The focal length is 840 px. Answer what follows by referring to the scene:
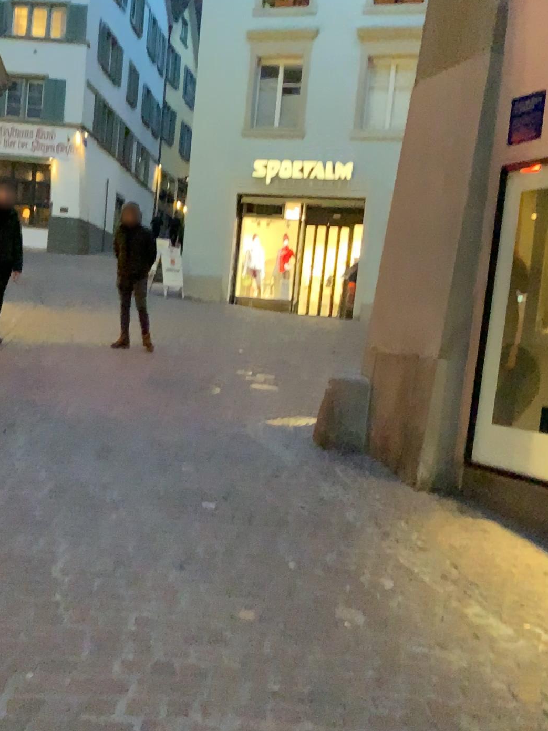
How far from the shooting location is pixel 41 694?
2266 mm

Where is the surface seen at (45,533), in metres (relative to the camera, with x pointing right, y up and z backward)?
(-0.99, -0.73, -3.56)

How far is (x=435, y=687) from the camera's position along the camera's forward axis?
276 cm

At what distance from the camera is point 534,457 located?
4683 mm

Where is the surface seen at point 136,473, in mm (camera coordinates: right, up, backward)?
(-785, -618, -4703)

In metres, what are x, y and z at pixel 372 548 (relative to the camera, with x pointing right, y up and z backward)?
(0.48, -0.89, -4.05)

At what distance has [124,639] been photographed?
8.80 feet

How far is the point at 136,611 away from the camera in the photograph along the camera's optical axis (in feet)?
9.57

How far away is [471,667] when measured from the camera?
296 cm

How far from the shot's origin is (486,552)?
4.31 metres

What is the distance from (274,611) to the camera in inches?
123

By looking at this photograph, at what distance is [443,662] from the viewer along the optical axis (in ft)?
9.67
